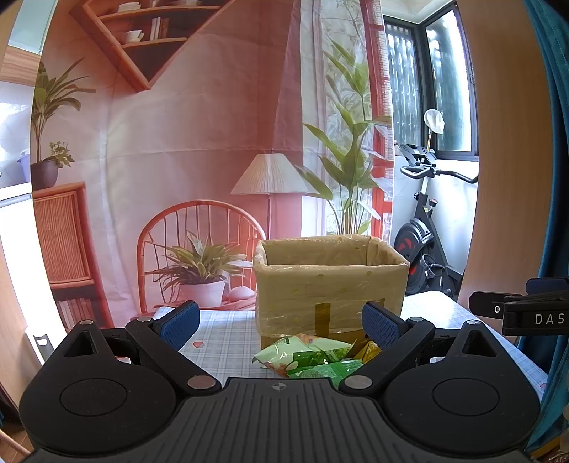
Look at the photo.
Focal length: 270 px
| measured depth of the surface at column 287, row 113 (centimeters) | 71.7 |
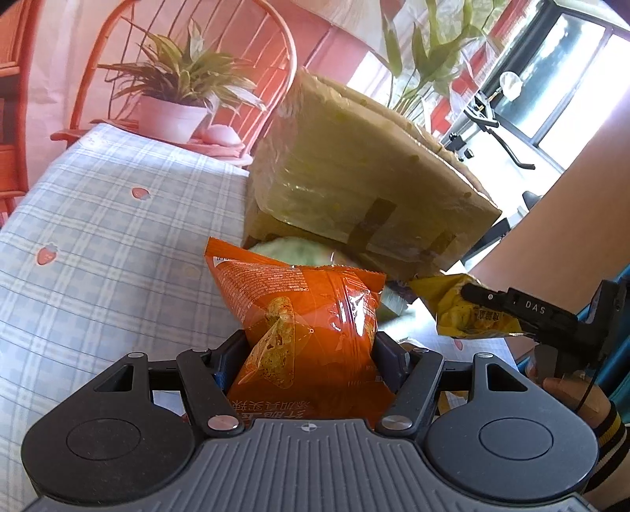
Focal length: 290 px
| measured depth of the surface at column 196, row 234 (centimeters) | 33.5 |
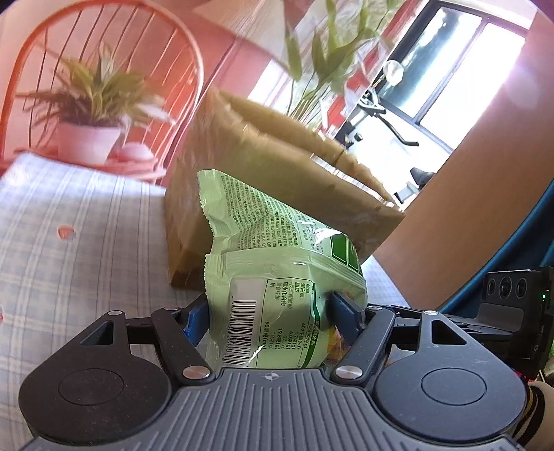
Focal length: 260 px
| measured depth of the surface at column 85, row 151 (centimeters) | 38.5 |
